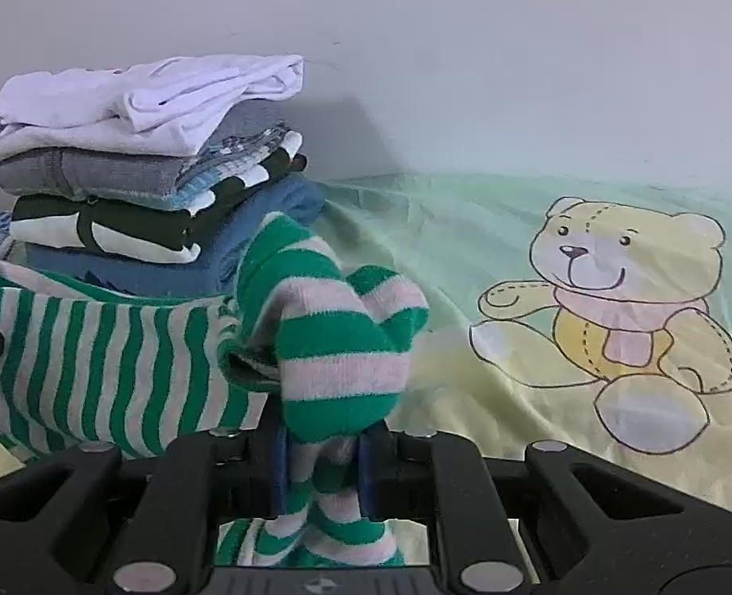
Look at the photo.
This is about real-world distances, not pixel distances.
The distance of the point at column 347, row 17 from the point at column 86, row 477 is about 50.1 centimeters.
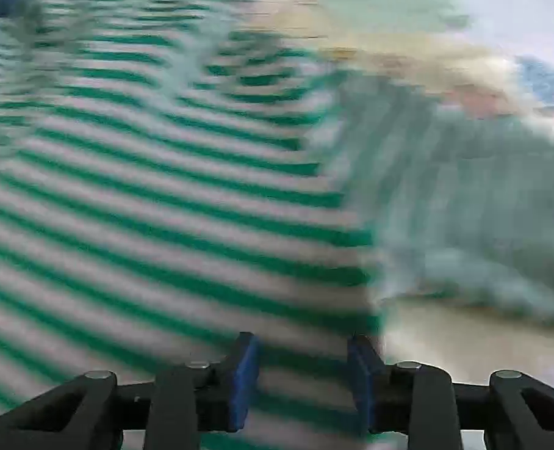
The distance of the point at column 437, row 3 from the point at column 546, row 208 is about 28.3 centimeters.
